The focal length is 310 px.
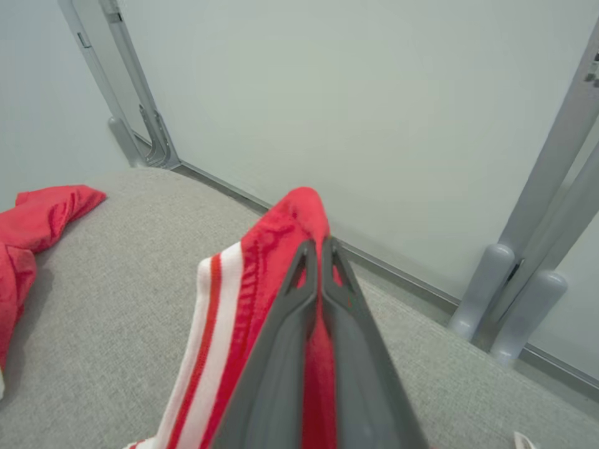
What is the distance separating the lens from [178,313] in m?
0.24

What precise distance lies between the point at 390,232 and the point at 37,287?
49.9 cm

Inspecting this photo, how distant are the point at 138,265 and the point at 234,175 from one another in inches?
23.64

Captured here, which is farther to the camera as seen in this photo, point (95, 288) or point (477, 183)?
point (477, 183)

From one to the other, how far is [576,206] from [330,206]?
1.308ft

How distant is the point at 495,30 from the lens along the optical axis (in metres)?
0.30

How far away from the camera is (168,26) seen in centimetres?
68.5

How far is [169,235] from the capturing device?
321 mm

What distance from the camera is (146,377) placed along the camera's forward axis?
7.99 inches

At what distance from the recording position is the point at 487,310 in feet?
1.64

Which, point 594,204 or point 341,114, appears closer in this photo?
point 594,204

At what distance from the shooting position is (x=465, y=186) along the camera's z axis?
1.369ft

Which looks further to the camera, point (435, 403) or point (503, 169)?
point (503, 169)

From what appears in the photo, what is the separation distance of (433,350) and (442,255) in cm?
32.7

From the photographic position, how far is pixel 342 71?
17.79 inches

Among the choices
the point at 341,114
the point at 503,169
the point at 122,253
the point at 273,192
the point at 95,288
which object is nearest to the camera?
the point at 95,288

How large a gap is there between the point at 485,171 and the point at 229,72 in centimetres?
51.4

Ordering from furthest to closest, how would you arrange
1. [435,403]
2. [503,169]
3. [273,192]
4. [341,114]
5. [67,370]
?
[273,192] → [341,114] → [503,169] → [67,370] → [435,403]

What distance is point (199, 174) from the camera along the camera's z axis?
1.02 meters

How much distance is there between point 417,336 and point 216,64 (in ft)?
2.14

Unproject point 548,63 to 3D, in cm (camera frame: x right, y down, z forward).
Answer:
(24.5, -15.9, 28.8)

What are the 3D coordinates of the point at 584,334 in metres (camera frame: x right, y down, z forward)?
(0.388, 0.151, 0.398)

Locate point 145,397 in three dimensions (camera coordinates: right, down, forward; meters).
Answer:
(-0.096, 0.108, 0.193)
